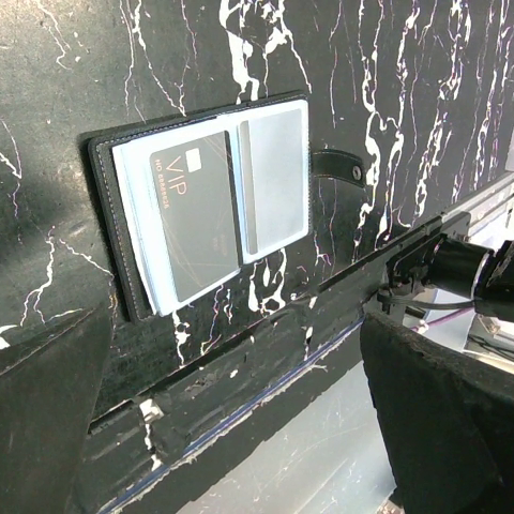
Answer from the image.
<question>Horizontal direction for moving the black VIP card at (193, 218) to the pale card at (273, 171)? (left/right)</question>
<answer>Right.</answer>
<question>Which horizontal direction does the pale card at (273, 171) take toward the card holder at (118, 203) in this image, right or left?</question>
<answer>Left.</answer>
